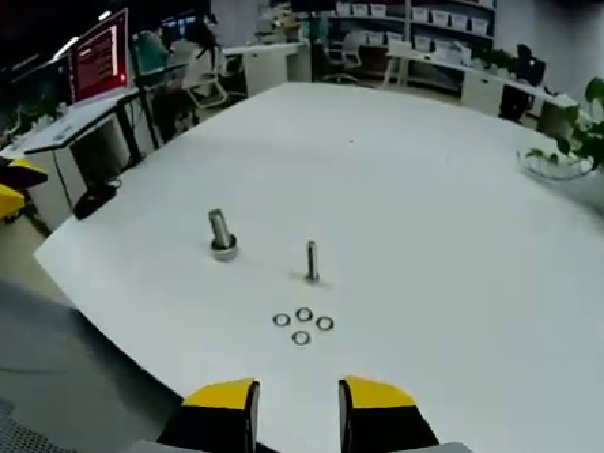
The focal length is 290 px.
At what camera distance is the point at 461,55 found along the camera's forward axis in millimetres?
2391

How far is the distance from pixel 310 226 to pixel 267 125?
455mm

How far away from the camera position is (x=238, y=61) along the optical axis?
3378 millimetres

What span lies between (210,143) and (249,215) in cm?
35.5

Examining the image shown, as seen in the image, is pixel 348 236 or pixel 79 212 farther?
pixel 79 212

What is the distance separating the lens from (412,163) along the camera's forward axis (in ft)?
1.820

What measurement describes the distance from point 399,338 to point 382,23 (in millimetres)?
5579

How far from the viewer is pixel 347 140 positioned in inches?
25.57

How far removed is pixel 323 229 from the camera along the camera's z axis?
40.9 cm

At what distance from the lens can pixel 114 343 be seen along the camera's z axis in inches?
10.63

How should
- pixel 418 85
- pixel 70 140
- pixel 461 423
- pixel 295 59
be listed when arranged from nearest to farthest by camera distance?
pixel 461 423
pixel 70 140
pixel 295 59
pixel 418 85

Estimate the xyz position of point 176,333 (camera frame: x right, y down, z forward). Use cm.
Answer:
(-14.1, 11.9, 28.5)

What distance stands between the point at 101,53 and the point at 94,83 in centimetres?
10.1

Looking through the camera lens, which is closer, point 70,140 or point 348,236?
point 348,236

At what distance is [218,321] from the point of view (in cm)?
29.7

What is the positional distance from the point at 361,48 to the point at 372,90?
13.334 ft

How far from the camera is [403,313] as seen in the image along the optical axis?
0.294 metres

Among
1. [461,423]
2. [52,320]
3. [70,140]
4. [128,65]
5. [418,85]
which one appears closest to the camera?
[461,423]

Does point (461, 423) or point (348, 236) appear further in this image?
point (348, 236)

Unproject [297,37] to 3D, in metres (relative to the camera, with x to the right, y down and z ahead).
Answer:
(-0.031, -3.101, 3.967)

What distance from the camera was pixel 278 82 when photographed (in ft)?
11.071

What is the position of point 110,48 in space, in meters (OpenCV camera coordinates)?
(-0.510, -0.513, 0.549)

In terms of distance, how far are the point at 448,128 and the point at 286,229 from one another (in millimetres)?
633
